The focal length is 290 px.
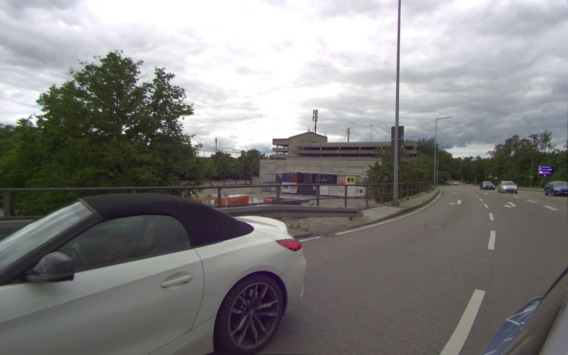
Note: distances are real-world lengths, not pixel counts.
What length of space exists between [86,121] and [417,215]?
50.5 feet

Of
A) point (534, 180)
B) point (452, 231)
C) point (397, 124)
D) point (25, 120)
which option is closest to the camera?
point (452, 231)

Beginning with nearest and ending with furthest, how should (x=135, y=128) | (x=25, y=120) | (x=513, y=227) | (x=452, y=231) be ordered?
(x=452, y=231) → (x=513, y=227) → (x=135, y=128) → (x=25, y=120)

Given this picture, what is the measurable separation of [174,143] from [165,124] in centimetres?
220

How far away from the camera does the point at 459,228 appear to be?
901cm

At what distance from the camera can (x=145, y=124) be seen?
17.5 meters

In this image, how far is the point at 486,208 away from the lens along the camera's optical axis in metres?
15.1

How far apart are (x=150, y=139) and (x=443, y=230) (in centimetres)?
1674

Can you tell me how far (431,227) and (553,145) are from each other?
323ft

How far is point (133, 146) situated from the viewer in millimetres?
17277

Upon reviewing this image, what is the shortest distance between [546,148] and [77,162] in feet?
346

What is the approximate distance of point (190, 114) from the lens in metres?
18.4

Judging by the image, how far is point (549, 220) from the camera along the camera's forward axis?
10.9 m

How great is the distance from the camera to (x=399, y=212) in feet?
41.3

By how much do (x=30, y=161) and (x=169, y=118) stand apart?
445 inches

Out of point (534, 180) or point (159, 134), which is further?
point (534, 180)

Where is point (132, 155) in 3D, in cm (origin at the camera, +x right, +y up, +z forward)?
(-721, 86, 1432)

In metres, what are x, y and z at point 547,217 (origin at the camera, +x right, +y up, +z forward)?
(10.73, -1.67, 11.79)

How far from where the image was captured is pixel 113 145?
14.7 m

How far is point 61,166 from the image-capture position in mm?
17709

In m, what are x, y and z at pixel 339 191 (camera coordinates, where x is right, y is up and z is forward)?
(16.08, -4.57, 79.38)

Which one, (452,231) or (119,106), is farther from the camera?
(119,106)

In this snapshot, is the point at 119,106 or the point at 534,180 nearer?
the point at 119,106
